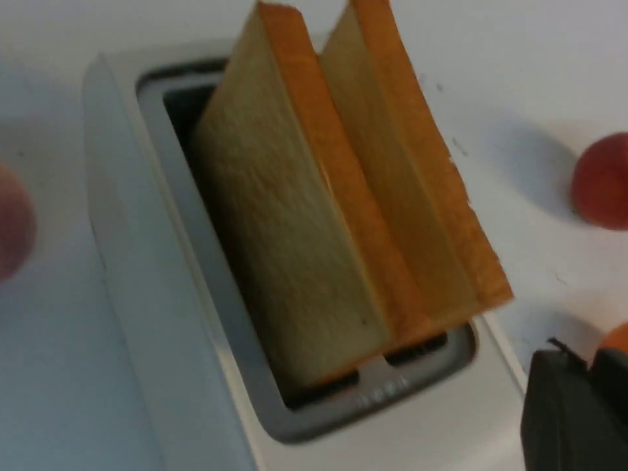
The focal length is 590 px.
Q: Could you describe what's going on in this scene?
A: A white toaster with a dark metal-rimmed slot sits on a pale surface, with two brown-edged slices of bread sticking up out of it. Round reddish and orange objects that look like fruit lie on either side. Part of a dark gripper shows in the lower right corner.
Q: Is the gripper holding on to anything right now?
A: It doesn't appear to be holding anything, though only part of it is visible at the lower right.
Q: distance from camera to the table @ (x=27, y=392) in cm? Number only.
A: 33.0
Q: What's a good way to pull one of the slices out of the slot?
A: Pinch its top edge and lift gently.
